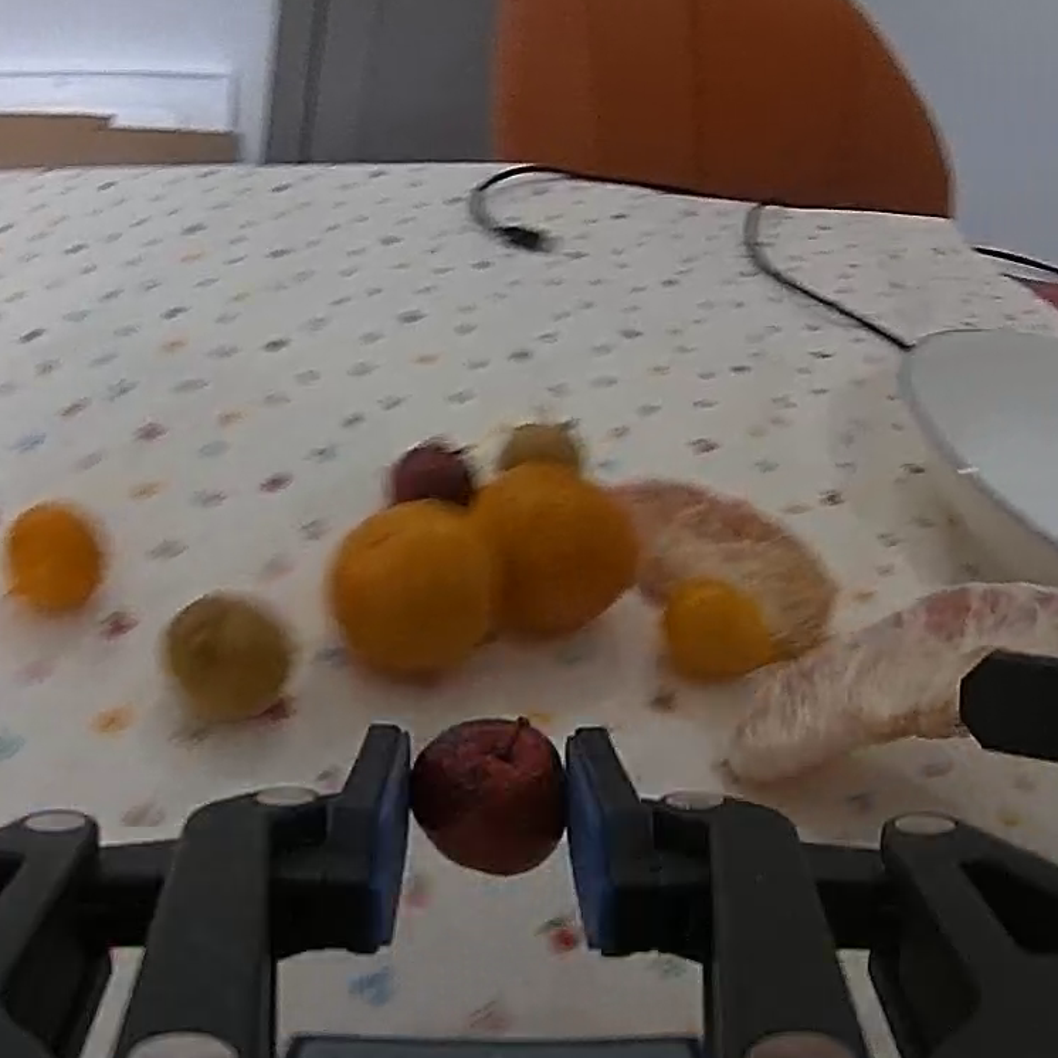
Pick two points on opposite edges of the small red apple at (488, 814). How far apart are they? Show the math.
Actual span ≈ 2.2 cm
Opposite edges: (485, 719), (491, 875)
Span in pixels = √((491 - 485)² + (875 - 719)²) = 156 px
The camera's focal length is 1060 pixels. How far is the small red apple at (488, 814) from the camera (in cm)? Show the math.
Distance = focal length · actual span / span in pixels = 1060 · 2.2 / 156 = 14.9 cm
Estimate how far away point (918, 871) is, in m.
0.086
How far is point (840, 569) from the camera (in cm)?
30.4
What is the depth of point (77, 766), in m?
0.201
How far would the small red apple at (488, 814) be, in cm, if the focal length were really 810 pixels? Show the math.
Distance = focal length · actual span / span in pixels = 810 · 2.2 / 156 = 11.4 cm
